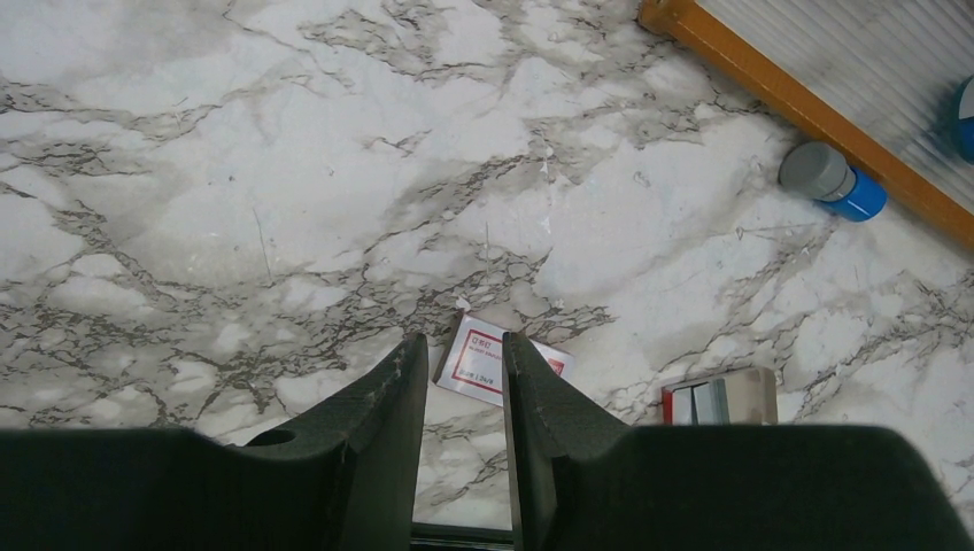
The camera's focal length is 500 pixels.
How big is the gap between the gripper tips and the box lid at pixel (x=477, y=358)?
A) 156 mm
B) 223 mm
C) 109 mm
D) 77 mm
C)
